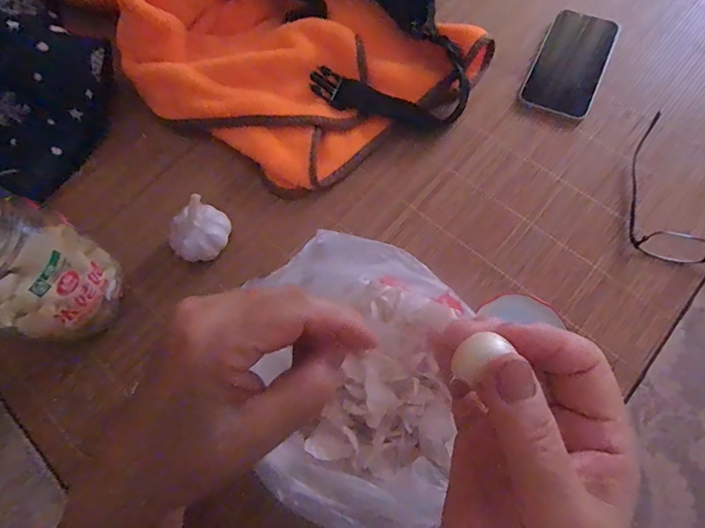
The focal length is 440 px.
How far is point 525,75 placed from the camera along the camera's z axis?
1.594ft

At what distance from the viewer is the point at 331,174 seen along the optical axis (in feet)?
1.450

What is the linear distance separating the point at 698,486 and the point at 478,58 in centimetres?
43.2

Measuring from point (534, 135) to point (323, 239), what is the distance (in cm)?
26.9

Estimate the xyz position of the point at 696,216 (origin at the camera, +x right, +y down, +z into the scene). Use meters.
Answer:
(0.325, -0.045, 0.412)

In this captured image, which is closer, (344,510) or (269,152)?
(344,510)

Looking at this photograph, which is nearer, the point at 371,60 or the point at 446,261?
the point at 446,261

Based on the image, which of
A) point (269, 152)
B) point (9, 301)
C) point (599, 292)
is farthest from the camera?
point (269, 152)

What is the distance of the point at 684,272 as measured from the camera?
0.390 m

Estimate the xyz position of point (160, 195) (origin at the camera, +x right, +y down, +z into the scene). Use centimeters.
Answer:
(-20.2, -7.2, 46.2)

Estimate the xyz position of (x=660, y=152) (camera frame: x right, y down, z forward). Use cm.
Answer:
(30.9, -11.2, 43.7)

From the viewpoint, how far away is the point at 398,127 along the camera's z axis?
1.517 feet

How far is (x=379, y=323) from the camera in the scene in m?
0.347

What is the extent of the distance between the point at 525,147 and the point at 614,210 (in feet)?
0.349

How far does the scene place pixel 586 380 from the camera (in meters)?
0.176

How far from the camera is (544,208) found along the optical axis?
425 mm

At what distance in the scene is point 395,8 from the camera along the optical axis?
48.7 cm

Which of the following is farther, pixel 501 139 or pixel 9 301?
pixel 501 139

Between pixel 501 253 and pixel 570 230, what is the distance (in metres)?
0.070

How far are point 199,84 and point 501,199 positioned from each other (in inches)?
12.93

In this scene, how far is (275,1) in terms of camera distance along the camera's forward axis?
1.645 feet

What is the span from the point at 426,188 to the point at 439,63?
0.145m

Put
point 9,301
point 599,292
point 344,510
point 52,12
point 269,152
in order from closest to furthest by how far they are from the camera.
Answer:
point 344,510
point 9,301
point 599,292
point 269,152
point 52,12
